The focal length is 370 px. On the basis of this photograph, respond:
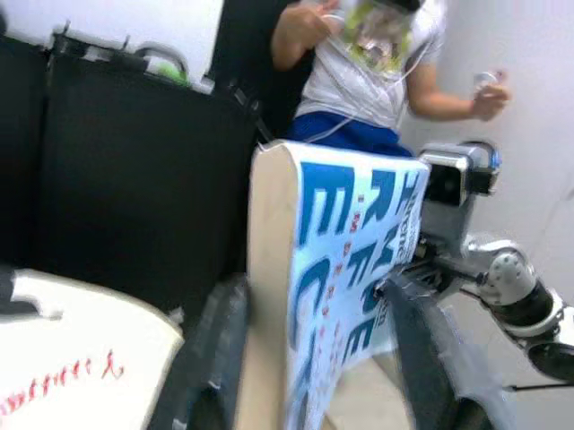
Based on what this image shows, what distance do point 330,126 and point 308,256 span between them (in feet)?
3.194

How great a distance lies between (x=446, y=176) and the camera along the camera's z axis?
26.9 cm

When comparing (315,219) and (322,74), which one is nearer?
(315,219)

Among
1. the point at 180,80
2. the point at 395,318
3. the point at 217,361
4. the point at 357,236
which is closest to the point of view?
the point at 217,361

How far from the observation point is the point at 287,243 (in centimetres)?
9.0

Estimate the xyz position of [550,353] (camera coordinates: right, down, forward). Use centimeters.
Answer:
(25.9, 13.9, 35.8)

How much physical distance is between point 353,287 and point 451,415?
0.238 ft

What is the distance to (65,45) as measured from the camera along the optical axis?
79.8 cm

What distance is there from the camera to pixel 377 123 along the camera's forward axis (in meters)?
1.049

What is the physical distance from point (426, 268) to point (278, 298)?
0.195 metres

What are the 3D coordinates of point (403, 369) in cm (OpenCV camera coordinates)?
(2.7, 3.7, 8.7)

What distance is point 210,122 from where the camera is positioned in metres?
0.870

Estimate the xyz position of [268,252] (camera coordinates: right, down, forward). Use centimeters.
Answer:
(-0.5, 1.0, 9.4)

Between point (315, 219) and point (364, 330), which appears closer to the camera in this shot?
point (315, 219)

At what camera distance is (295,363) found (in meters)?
0.100

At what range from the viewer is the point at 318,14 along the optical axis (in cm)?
90.7

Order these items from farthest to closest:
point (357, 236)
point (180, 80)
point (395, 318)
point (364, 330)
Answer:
point (180, 80) > point (364, 330) > point (357, 236) > point (395, 318)

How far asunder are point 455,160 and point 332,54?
0.837 m

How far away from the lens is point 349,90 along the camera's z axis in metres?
1.014

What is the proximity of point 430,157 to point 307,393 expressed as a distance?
21.7 centimetres

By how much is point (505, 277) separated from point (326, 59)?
0.829 meters

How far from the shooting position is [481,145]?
0.907ft

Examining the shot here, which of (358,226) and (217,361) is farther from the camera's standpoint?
(358,226)
